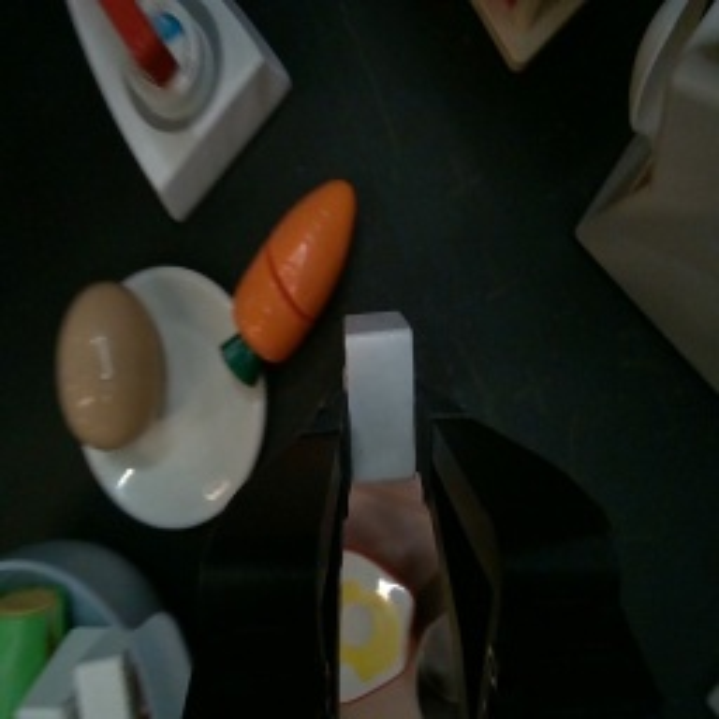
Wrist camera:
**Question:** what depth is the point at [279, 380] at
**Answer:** 24.8 cm

